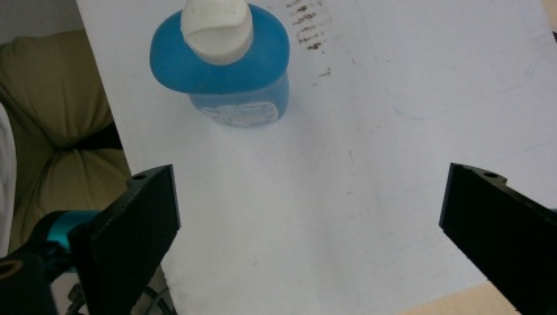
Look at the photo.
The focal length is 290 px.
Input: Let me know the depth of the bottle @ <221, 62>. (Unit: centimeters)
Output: 13.8 cm
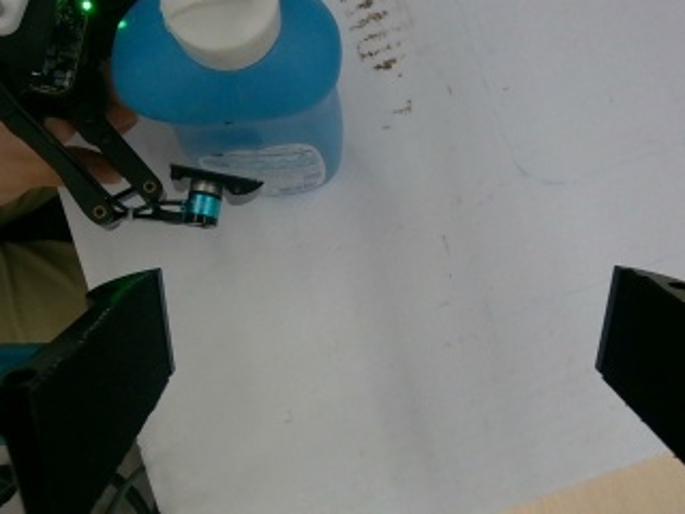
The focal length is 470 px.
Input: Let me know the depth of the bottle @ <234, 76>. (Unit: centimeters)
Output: 14.4 cm
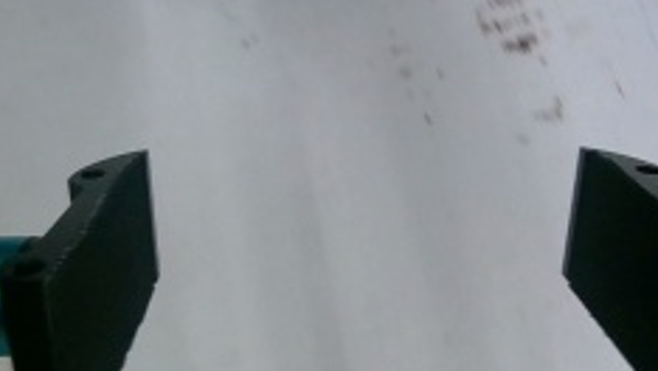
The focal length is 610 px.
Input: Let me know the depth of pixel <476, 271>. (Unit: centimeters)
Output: 24.6 cm
